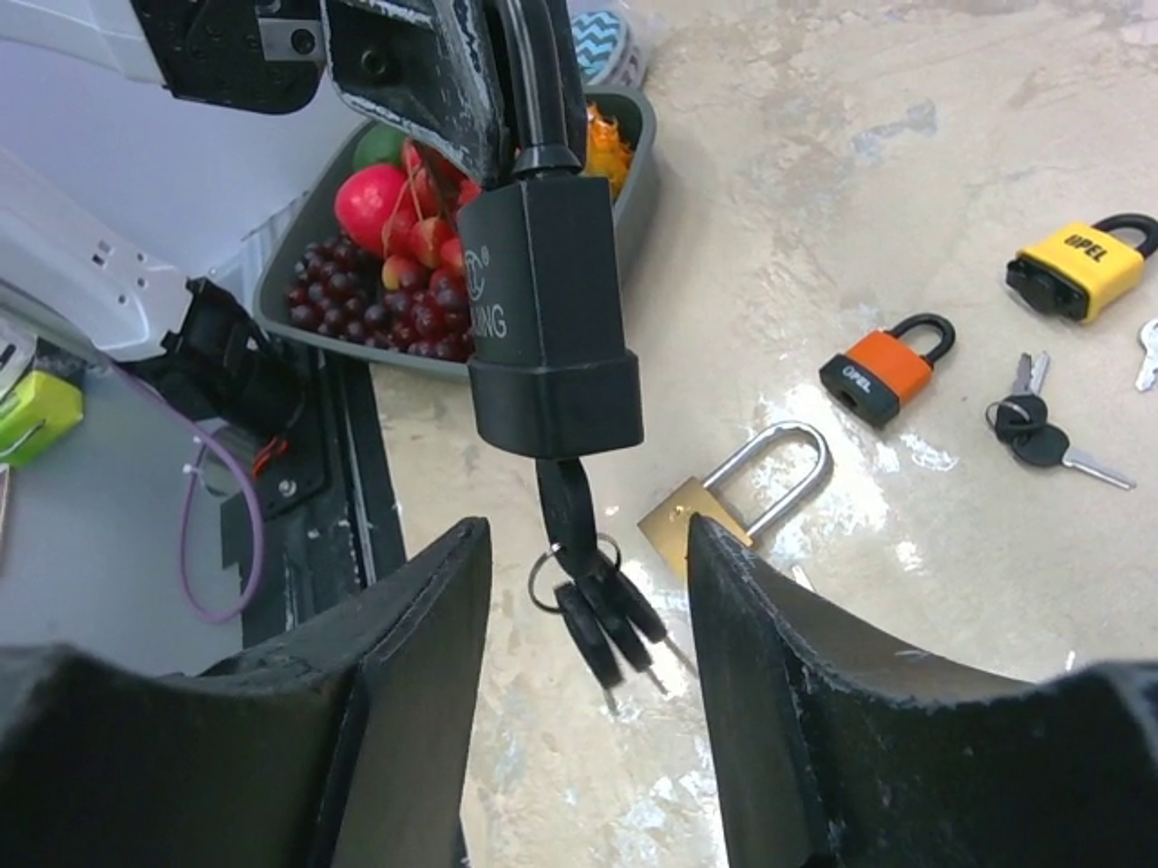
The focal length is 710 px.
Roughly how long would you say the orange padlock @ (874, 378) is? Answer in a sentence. I'd say 2.9 in.
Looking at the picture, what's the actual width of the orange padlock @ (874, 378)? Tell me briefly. Probably around 1.6 in.
